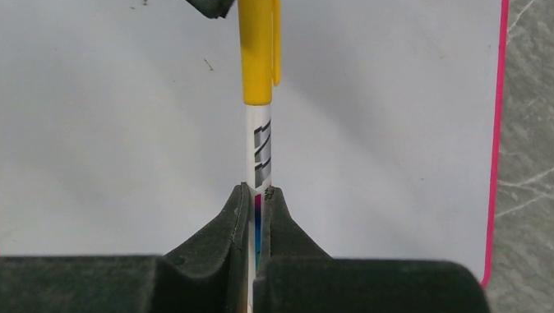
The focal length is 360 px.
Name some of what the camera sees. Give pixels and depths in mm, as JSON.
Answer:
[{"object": "marker", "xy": [260, 140], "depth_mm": 135}]

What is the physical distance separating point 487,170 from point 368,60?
143 mm

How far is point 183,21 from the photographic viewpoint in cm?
25.0

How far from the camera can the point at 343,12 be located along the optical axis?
26.3 centimetres

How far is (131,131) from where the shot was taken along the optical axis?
263mm

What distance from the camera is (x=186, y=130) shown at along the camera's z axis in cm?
26.8

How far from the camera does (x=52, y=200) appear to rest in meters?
0.267

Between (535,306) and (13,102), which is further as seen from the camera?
(535,306)

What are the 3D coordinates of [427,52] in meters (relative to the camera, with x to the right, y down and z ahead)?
(0.118, -0.081, 0.277)

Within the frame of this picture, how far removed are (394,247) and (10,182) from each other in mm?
312

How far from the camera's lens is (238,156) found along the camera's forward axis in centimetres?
27.7

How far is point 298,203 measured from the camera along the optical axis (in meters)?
0.292

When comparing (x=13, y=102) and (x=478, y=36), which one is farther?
(x=478, y=36)

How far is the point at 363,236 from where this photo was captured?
12.10 inches

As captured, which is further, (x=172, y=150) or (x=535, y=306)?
(x=535, y=306)

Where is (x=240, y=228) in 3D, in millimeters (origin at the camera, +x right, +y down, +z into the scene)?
(-10, 20, 99)

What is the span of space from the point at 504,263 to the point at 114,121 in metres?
0.391

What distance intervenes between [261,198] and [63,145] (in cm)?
19.9
